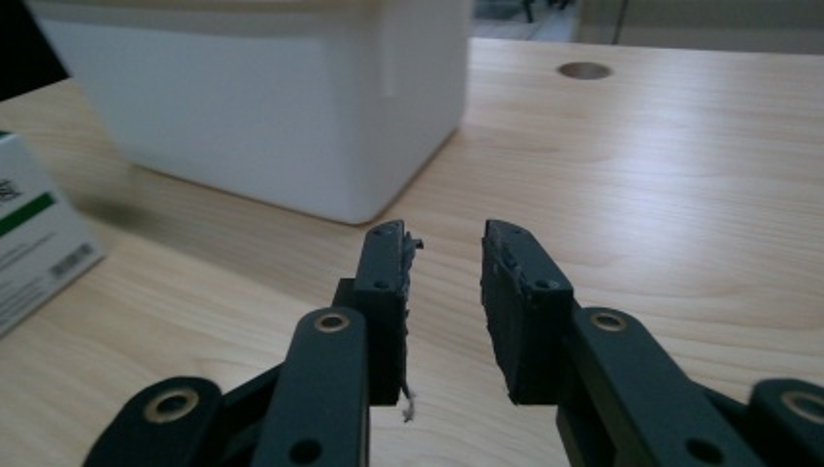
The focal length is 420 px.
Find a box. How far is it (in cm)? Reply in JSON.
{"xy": [263, 100], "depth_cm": 20.1}
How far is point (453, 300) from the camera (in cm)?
19.1
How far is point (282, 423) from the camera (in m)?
0.050
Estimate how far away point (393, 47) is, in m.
0.198
